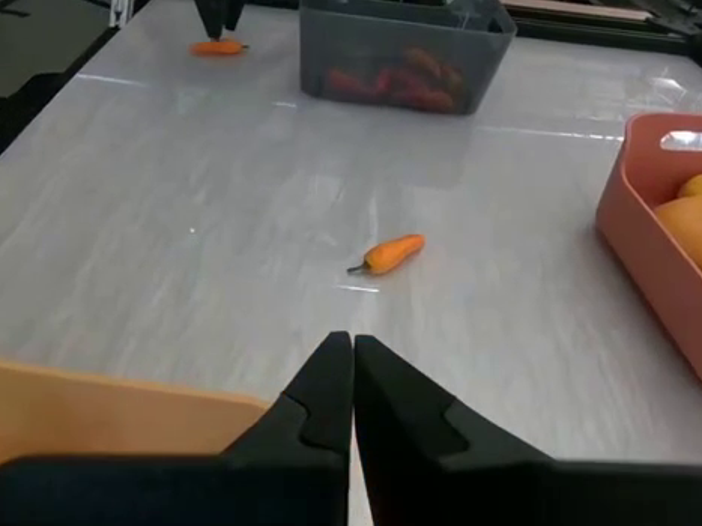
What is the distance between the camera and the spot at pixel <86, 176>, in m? 0.346 meters
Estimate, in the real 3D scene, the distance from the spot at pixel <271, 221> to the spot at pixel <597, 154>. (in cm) 32.5 centimeters
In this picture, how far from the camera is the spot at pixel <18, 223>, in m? 0.303 meters
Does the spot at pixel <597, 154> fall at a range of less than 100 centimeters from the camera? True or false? true
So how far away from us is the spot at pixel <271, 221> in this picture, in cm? 34.4 centimeters
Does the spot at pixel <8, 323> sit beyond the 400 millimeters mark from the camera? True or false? false
